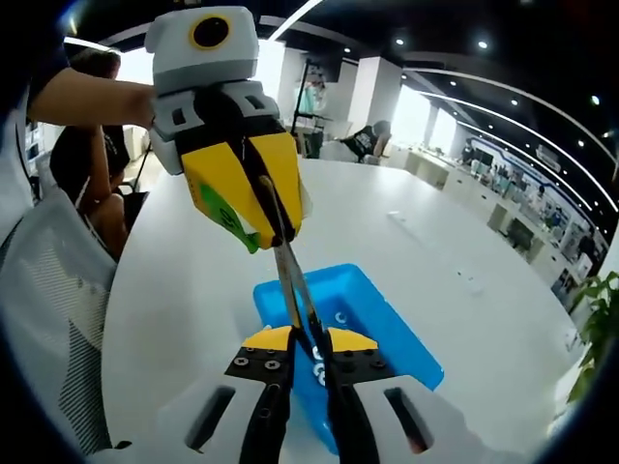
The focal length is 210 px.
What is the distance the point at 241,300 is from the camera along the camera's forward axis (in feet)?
0.733

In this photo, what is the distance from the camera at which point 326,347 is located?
86 millimetres

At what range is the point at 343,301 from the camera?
0.241 metres

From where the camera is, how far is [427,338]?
0.699 ft

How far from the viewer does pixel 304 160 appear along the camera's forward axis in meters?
0.766

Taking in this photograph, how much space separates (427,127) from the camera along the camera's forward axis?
3998mm

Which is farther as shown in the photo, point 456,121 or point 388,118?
point 456,121

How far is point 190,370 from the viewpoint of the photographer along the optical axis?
138 mm

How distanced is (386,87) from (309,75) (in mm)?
2684

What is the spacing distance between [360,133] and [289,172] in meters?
2.460

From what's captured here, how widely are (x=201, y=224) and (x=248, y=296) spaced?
17.6cm

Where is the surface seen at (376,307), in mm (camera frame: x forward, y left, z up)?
(201, -70, -76)

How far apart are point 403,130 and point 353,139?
2678mm

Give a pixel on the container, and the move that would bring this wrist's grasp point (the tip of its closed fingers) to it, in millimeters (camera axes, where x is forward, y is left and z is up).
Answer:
[392, 333], offset (56, -80, -38)

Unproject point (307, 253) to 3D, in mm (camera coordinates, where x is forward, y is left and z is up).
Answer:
(315, 6, -26)

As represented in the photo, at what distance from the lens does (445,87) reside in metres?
2.982

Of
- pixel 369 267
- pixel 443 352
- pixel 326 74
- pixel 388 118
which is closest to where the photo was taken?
pixel 443 352

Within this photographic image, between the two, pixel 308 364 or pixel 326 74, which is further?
pixel 326 74

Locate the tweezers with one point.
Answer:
(291,275)
